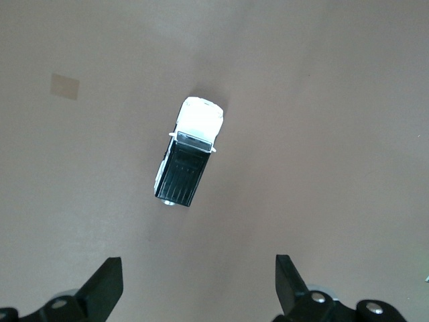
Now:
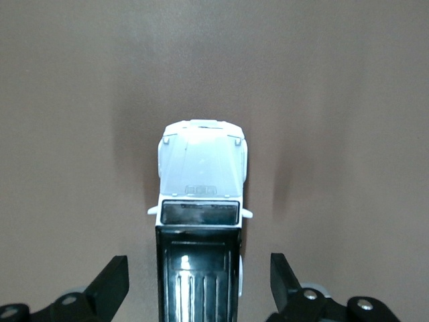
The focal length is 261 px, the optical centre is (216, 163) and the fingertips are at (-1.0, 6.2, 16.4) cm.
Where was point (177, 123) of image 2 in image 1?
[194, 97]
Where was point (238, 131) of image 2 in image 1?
[221, 111]
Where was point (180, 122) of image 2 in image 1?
[195, 97]
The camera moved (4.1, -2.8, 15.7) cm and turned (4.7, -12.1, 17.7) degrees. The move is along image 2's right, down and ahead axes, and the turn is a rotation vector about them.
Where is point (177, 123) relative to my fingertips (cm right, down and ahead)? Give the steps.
Same point in image 1: (194, 97)
Lens distortion: small
Without the rotation = (194, 97) rotated by (-4.7, 12.1, -17.7) degrees = (233, 120)
Parallax in x = 233 - 177 = 56 px
Pixels from centre = 233 - 216 = 17 px
Depth = (focal length × move right - pixels from centre × move ahead) / parallax = (261 × 4.1 - 17 × 15.7) / 56 = (1070.1 - 266.9) / 56 = 803.2 / 56 = 14.3 cm
Right of the camera = (x - centre x) × depth / focal length = (177 - 216) × 14.3 / 261 = -2.1 cm
Down from the camera = (y - centre y) × depth / focal length = (123 - 163) × 14.3 / 261 = -2.2 cm
From the fingertips = (right, down, depth) - fingertips = (-2.1, -2.2, 14.3) - (-1.0, 6.2, 16.4) = (-1.1, -8.4, -2.1) cm
Between the fingers? no
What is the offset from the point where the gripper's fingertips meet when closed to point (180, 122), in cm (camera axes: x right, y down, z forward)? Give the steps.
Same point in image 1: (195, 97)
Lens distortion: small
Without the rotation = (195, 97) rotated by (-4.7, 12.1, -17.7) degrees = (234, 120)
Parallax in x = 234 - 180 = 54 px
Pixels from centre = 234 - 216 = 18 px
Depth = (focal length × move right - pixels from centre × move ahead) / parallax = (261 × 4.1 - 18 × 15.7) / 54 = (1070.1 - 282.6) / 54 = 787.5 / 54 = 14.6 cm
Right of the camera = (x - centre x) × depth / focal length = (180 - 216) × 14.6 / 261 = -2.0 cm
Down from the camera = (y - centre y) × depth / focal length = (122 - 163) × 14.6 / 261 = -2.3 cm
From the fingertips = (right, down, depth) - fingertips = (-2.0, -2.3, 14.6) - (-1.0, 6.2, 16.4) = (-1.0, -8.5, -1.8) cm
Between the fingers? no
